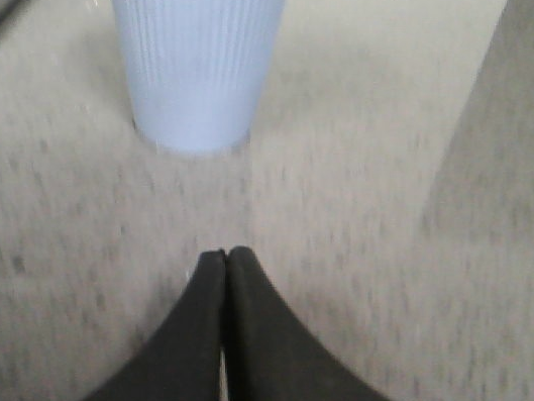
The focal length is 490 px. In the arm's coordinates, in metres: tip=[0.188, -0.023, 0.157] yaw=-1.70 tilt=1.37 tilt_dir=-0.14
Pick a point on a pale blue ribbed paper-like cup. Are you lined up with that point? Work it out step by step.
Pale blue ribbed paper-like cup: at (199, 26)
Going straight down, the gripper lands at: (229, 383)
Offset right in the image ≈ -0.011 m
Offset up in the image ≈ 0.093 m
Image right, in the arm's axes = (cos(yaw), sin(yaw)) = (cos(-1.70), sin(-1.70)) = (-0.129, -0.992)
Image up, in the arm's axes = (-sin(yaw), cos(yaw)) = (0.992, -0.129)
Move = offset right · image right + offset up · image up = -0.011 · (-0.129, -0.992) + 0.093 · (0.992, -0.129) = (0.094, -0.001) m
Target = tip + move = (0.188, -0.023) + (0.094, -0.001) = (0.282, -0.024) m
Length of the move = √(0.094² + (-0.001)²) = 0.094 m
Lined up (within 0.02 m)? 0.094 ≥ 0.02, so no
